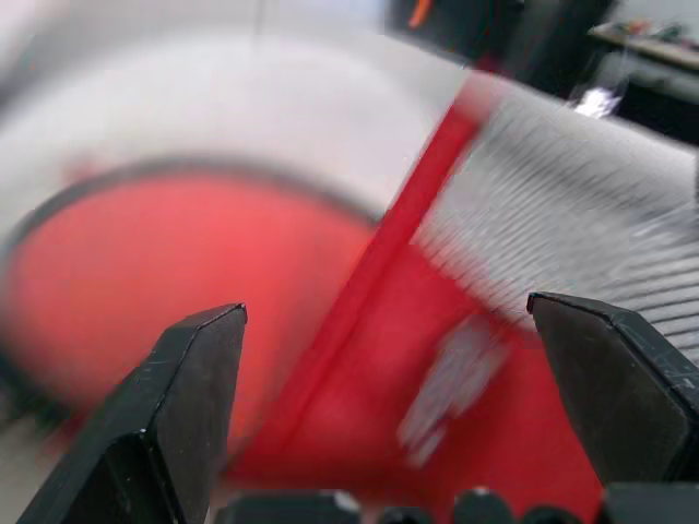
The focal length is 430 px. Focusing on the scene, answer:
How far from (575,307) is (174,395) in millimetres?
79

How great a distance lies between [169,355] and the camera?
0.238ft

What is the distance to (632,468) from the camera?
2.75 inches

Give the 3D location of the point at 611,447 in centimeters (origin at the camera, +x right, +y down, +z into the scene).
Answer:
(4.7, 3.3, 7.6)

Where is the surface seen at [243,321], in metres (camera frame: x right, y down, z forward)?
(-0.027, 0.014, 0.107)

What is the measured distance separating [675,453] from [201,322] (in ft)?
0.27

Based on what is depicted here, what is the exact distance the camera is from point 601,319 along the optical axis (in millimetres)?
81

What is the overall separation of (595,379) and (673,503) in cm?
3.7

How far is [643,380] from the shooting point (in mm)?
68

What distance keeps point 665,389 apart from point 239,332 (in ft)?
0.28

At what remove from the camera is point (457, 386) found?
16.2 centimetres

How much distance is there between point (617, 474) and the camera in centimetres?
7.4

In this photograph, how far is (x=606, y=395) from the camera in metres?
0.08

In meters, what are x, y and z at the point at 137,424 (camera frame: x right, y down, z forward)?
(-0.030, 0.023, 0.060)

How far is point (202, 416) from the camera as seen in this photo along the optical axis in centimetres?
7.7

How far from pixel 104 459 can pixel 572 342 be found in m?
0.09

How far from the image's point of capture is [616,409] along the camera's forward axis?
0.07m
